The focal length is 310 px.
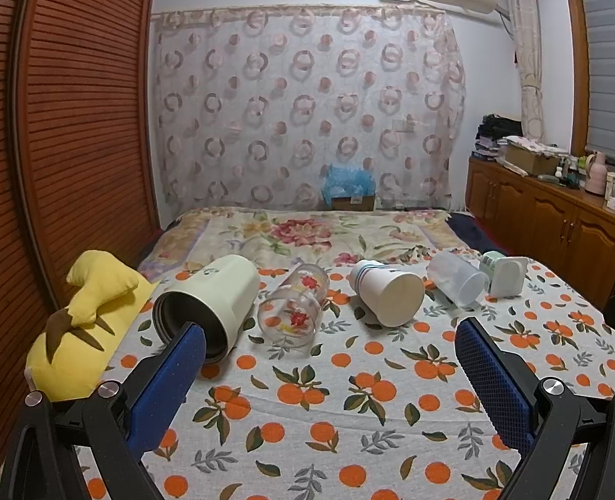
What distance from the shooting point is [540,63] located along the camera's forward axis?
4.830 ft

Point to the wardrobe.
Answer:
(44,145)

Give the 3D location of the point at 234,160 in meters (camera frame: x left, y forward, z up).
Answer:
(0.542, 2.168, 0.647)

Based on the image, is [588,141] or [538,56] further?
[538,56]

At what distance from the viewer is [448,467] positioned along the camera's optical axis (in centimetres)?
18.5

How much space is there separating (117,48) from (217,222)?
2.961ft

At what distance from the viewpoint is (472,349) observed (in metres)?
0.093

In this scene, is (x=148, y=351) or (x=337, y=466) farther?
(x=148, y=351)

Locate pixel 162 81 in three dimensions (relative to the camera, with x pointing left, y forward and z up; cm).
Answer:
(110.9, 188.1, 122.8)

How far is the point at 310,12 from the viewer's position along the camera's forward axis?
5.667ft

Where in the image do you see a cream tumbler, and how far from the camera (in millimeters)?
[210, 303], 280 millimeters

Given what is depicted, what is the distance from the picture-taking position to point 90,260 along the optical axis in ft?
1.826

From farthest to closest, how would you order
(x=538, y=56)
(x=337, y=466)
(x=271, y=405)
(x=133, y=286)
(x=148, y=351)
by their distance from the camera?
(x=538, y=56) > (x=133, y=286) > (x=148, y=351) > (x=271, y=405) > (x=337, y=466)

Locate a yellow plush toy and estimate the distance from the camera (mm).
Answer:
(79, 336), 430 mm

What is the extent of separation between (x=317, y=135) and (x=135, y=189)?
137.9cm

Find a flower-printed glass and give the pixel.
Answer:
[294, 309]

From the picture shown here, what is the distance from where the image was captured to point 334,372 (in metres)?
0.302

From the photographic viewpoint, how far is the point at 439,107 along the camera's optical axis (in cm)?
197.8

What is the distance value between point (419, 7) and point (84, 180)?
2361 millimetres

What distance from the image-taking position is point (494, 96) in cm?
193.8

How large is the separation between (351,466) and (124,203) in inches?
47.16
